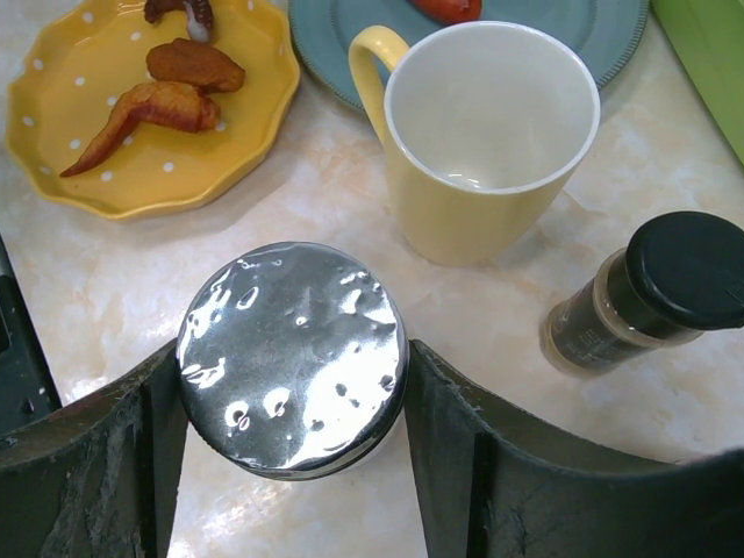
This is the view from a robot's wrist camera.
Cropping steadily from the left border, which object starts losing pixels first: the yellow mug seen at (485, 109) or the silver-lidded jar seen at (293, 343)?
the silver-lidded jar
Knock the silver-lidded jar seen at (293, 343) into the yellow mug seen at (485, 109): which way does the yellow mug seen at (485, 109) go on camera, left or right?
right
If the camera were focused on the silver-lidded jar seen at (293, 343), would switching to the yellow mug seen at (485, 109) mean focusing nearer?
no
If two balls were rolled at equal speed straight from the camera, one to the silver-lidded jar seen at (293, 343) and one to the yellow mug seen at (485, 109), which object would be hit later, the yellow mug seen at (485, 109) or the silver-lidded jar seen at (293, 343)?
the yellow mug
